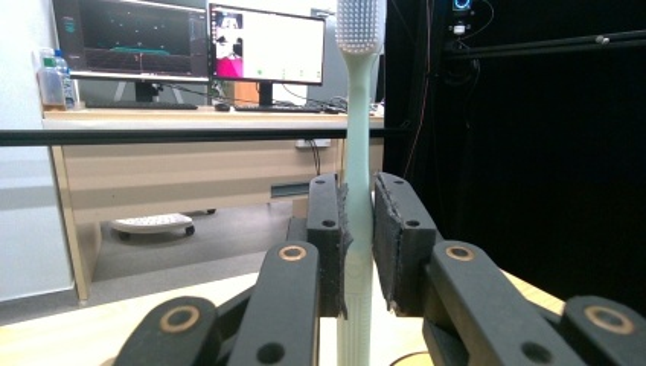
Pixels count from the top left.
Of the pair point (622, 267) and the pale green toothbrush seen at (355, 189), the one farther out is point (622, 267).
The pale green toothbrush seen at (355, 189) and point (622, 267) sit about 1209 millimeters from each other.
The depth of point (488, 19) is 1227 millimeters.
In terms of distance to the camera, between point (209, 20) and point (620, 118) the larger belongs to point (209, 20).
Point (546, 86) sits 1078 millimeters from the camera.
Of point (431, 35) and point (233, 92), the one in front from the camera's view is point (431, 35).
